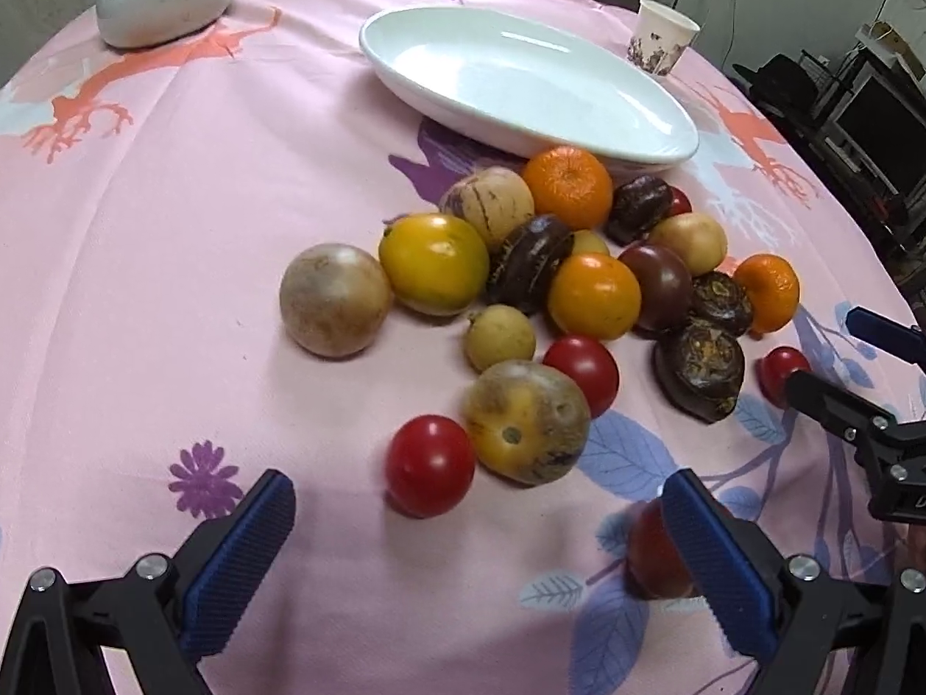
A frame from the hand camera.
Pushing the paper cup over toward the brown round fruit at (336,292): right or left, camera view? Left.
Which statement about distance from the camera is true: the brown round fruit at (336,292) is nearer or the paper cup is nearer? The brown round fruit is nearer.
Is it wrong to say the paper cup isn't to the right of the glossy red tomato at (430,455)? Yes.
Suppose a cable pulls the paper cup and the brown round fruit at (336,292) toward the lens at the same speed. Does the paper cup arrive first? No.
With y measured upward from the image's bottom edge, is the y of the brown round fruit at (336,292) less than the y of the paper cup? Yes.
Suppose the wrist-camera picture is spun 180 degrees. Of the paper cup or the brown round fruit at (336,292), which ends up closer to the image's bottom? The paper cup.
